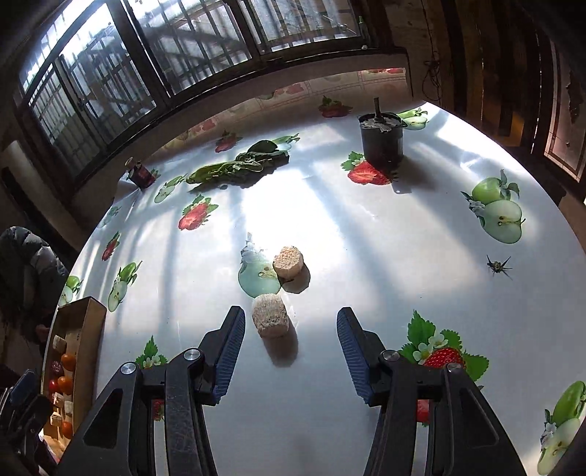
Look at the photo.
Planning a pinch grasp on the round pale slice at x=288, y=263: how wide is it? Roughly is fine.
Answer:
1 inch
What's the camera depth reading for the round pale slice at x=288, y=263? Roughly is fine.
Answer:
8 inches
